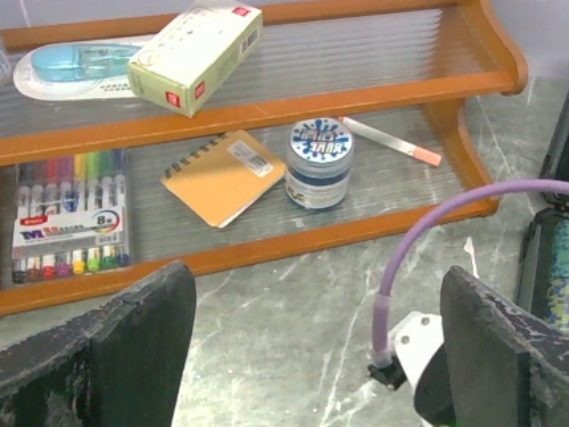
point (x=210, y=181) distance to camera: 58.1 cm
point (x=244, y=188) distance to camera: 57.8 cm
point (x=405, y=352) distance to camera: 34.8 cm
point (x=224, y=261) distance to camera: 54.4 cm
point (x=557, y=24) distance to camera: 67.9 cm
